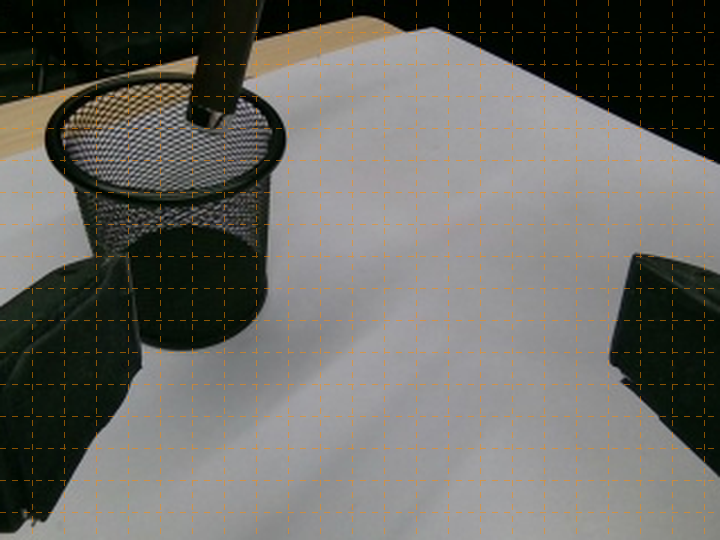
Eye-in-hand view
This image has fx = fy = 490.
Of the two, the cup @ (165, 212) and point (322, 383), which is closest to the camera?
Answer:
cup @ (165, 212)
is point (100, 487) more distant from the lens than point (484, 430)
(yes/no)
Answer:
No
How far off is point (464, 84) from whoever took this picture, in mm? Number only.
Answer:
487
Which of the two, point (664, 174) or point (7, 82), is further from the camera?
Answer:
point (7, 82)
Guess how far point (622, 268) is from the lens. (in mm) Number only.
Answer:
335
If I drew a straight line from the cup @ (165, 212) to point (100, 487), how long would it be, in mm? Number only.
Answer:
112
